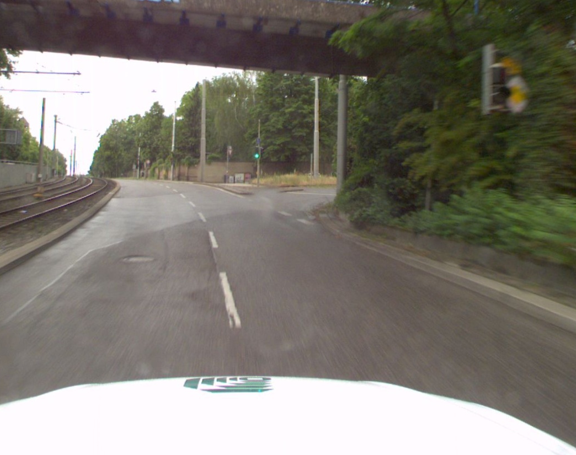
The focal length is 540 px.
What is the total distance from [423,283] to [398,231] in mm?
4111

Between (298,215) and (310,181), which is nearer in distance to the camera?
(298,215)

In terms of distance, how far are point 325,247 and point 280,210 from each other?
937 cm

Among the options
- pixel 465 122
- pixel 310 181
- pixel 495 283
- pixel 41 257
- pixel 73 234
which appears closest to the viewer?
pixel 495 283

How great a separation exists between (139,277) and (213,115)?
206ft

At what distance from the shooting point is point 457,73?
9581 millimetres

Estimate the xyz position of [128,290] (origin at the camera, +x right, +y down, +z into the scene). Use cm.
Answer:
(-219, 83, 715)

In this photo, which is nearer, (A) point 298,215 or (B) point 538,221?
(B) point 538,221

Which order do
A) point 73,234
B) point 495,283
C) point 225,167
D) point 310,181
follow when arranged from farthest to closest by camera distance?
point 225,167, point 310,181, point 73,234, point 495,283

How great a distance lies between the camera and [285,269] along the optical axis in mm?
8831

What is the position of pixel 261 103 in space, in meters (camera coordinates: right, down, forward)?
(-3.38, -14.27, 61.18)

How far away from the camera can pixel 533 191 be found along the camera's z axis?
8.09 metres

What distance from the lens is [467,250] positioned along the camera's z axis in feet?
28.8

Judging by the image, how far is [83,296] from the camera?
671 cm

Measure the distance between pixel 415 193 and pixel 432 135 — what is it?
3644 millimetres

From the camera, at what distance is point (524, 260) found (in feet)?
24.2

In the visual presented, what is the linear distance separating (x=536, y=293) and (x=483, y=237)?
1.83m

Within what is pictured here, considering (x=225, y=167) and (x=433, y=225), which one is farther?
(x=225, y=167)

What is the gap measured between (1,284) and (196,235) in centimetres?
632

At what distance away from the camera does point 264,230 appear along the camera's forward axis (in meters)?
14.8

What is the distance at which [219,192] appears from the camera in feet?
102

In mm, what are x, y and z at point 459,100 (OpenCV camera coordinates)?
(2958, -2242, 9710)

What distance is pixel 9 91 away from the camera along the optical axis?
868 inches
